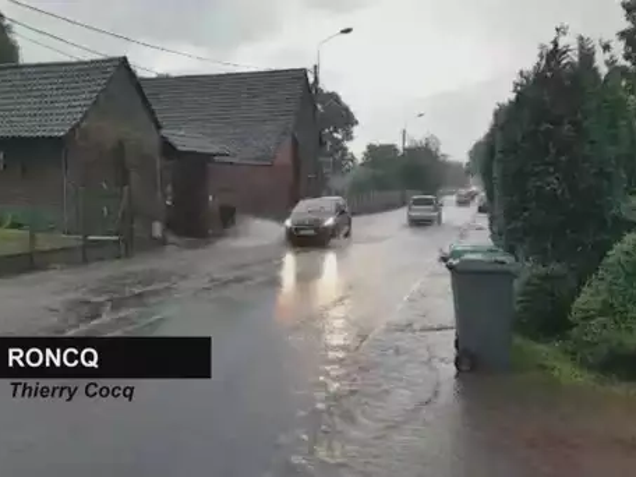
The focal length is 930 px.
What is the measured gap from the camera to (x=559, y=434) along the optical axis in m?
6.74

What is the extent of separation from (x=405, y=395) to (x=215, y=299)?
7178 mm

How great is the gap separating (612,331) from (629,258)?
0.91 m

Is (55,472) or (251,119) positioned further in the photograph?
(251,119)

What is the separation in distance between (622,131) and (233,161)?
30.5 m

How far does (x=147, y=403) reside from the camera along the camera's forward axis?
25.0ft

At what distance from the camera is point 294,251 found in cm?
2697

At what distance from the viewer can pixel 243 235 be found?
3627cm

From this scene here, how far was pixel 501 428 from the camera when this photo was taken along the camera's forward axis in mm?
6923

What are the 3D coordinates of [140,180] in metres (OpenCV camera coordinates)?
(-6.28, -2.04, 32.74)

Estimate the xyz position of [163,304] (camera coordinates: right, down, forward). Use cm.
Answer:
(-234, 100, 1406)

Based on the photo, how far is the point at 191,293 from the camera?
51.3ft

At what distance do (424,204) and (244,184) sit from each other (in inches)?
378

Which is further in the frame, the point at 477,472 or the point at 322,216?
the point at 322,216

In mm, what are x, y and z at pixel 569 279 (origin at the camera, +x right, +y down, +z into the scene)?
(2747, 449, 10081)

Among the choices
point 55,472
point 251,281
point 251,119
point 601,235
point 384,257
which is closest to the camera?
point 55,472

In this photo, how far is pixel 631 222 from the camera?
36.0 feet

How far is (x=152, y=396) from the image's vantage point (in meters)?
7.85

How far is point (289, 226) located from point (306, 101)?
24.4m

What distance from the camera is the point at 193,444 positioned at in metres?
6.50

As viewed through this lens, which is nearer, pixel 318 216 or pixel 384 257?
pixel 384 257

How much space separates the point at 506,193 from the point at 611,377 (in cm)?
326

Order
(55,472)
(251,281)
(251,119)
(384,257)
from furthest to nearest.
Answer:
1. (251,119)
2. (384,257)
3. (251,281)
4. (55,472)
